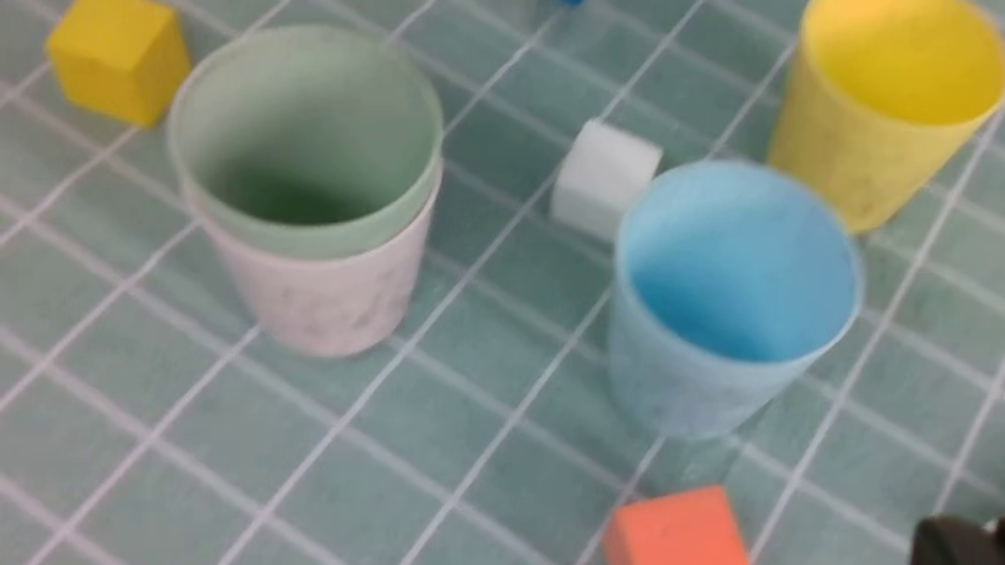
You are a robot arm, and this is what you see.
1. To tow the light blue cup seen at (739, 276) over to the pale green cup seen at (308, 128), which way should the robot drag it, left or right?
Left.
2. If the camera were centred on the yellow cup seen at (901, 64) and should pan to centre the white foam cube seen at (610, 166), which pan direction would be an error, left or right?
Right.
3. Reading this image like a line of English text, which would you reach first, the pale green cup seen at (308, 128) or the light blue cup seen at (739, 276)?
The pale green cup.
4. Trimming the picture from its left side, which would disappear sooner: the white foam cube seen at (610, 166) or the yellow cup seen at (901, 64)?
The white foam cube.
